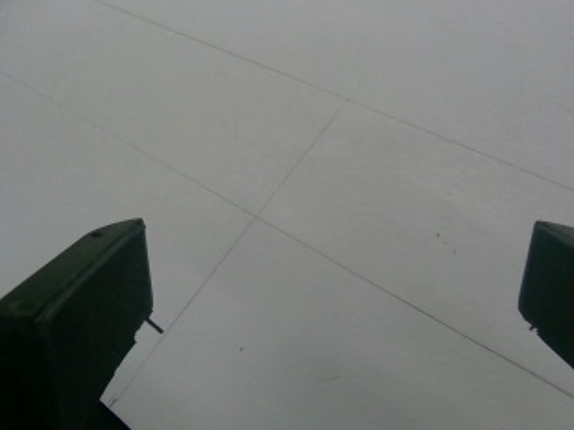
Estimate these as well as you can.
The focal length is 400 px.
Input: What distance is there between the spot at pixel <550, 34> and the spot at pixel <305, 178>? (in centimetres)
Output: roughly 18.2 cm
Input: Farther one, the spot at pixel <248, 394> or the spot at pixel <305, 178>?
Output: the spot at pixel <305, 178>
Input: Is the spot at pixel <434, 333> more remote from the camera than the spot at pixel <550, 34>? True or false?
Output: false
Input: I want to know how far the spot at pixel <432, 89> is from the spot at pixel <434, 333>. (in centimetres)
Output: roughly 14.3 cm
Input: I need to know which is nearer the camera, the spot at pixel <172, 24> or the spot at pixel <360, 178>.
Output: the spot at pixel <360, 178>
Input: Camera distance of the spot at pixel <432, 89>? (in centimetres)
Output: roughly 23.6 cm
Input: Length of the straight line joining the spot at pixel <172, 24> and the spot at pixel <360, 178>? (in centimetres)
Output: roughly 19.1 cm
